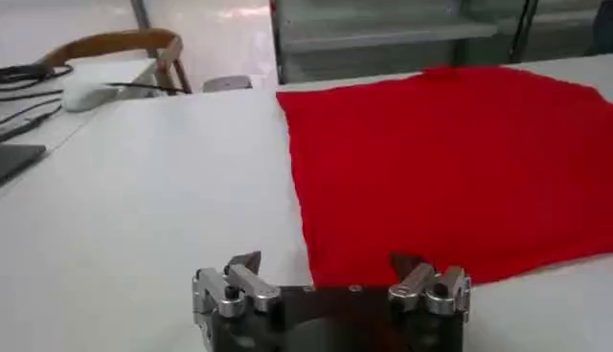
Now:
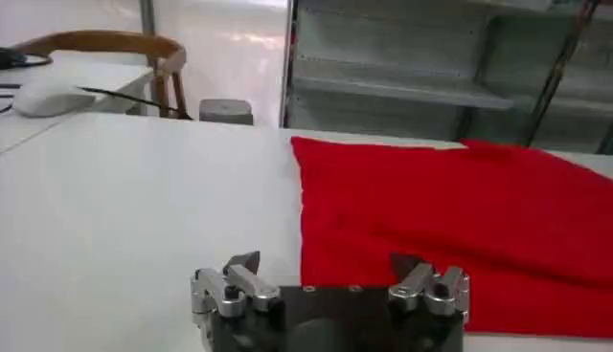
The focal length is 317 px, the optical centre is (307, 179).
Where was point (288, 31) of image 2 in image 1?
[269, 0]
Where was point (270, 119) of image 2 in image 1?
[268, 86]
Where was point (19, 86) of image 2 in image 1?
[62, 90]
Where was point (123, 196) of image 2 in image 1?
[157, 149]
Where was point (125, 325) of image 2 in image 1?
[176, 210]
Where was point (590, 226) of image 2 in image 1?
[512, 116]
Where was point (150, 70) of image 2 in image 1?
[153, 61]
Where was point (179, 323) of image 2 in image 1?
[207, 205]
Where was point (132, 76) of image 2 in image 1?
[139, 69]
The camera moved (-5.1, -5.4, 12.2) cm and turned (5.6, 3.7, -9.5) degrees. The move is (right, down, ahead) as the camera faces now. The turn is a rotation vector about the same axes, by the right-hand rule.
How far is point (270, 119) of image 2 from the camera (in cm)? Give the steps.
Match in image 1: (268, 86)
Lens distortion: small
Corrected for the turn = (268, 86) rotated by (-5.6, -3.7, 9.5) degrees = (261, 111)
Parallax in x = 261 - 270 = -9 px, too small to triangulate
Depth: about 182.6 cm
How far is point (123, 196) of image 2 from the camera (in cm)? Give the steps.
Match in image 1: (157, 149)
Lens distortion: small
Corrected for the turn = (157, 149) rotated by (-5.6, -3.7, 9.5) degrees = (137, 153)
Parallax in y = 153 - 196 = -43 px
Pixels from centre = 153 - 179 = -26 px
Depth = (focal length * move down - pixels from centre * move ahead) / parallax = (317 * (-5.4) - (-26) * 12.2) / (-43) = (-1711.8 - (-317.2)) / (-43) = -1394.6 / (-43) = 32.4 cm
